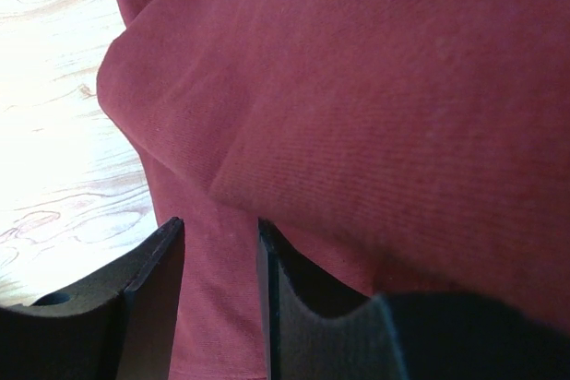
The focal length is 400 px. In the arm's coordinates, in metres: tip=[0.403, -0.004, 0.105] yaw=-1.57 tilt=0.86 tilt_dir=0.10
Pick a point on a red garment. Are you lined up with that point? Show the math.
Red garment: at (254, 76)
Going straight down, the gripper lands at: (229, 219)
Error right in the picture ≈ 0.016 m
Error up in the picture ≈ 0.043 m
Picture right, in the arm's axes = (cos(yaw), sin(yaw)) = (cos(-1.57), sin(-1.57)) = (0.001, -1.000)
Picture up, in the arm's axes = (-sin(yaw), cos(yaw)) = (1.000, 0.001)
Move = error right × picture right + error up × picture up = 0.016 × (0.001, -1.000) + 0.043 × (1.000, 0.001) = (0.043, -0.016) m
Target = tip + move = (0.403, -0.004) + (0.043, -0.016) = (0.446, -0.020) m
Length of the move = √(0.043² + (-0.016)²) = 0.046 m
Lined up (within 0.02 m)? 0.046 ≥ 0.02, so no
